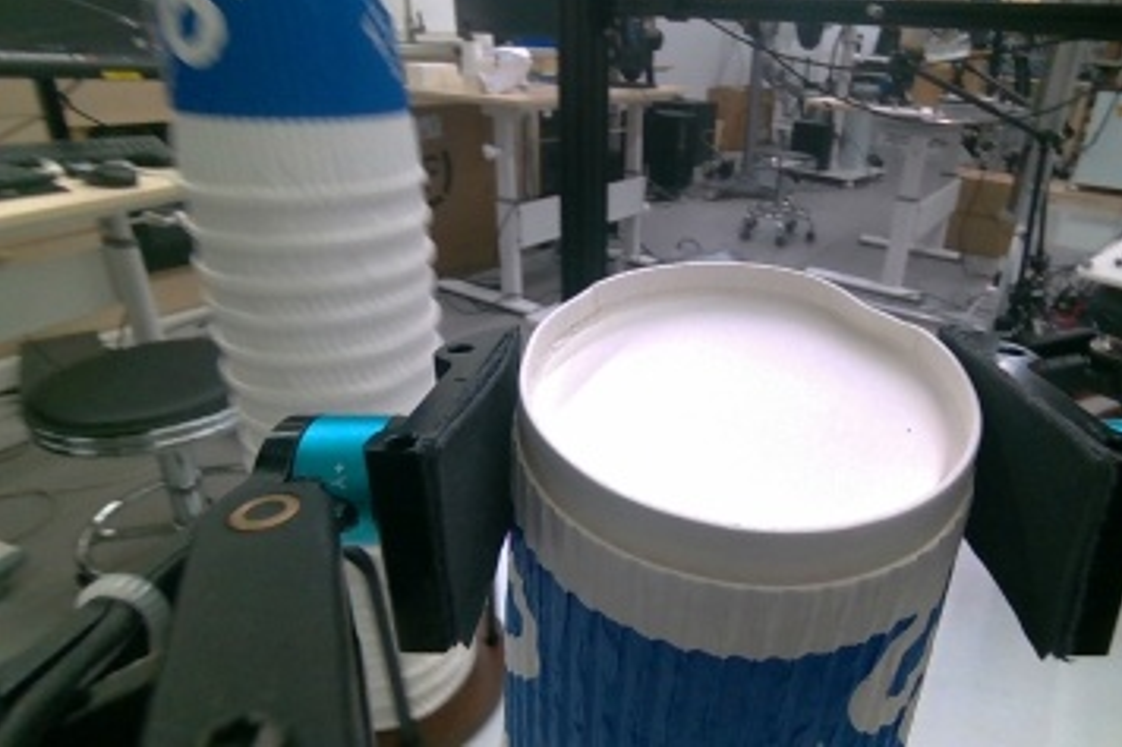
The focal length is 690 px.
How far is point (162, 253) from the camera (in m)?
2.19
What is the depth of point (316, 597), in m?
0.06
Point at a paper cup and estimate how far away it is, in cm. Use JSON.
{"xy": [751, 417], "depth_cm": 8.8}
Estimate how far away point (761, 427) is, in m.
0.09
